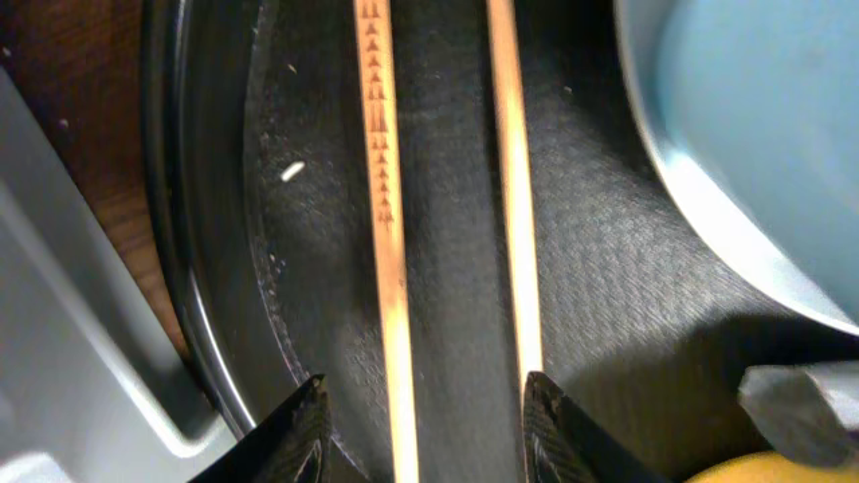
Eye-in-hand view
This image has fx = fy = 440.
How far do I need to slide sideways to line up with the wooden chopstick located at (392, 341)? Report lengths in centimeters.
left 1.0 centimetres
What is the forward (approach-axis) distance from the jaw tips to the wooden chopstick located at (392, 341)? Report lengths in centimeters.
3.3 centimetres
